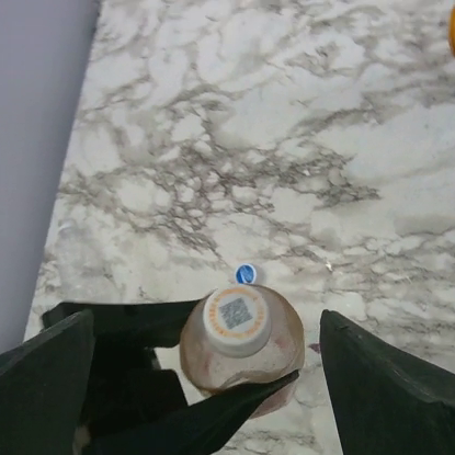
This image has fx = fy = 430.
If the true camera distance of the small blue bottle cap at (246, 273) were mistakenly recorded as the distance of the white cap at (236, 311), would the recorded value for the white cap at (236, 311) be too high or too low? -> Too high
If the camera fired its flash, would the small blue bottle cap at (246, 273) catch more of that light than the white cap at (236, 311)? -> No
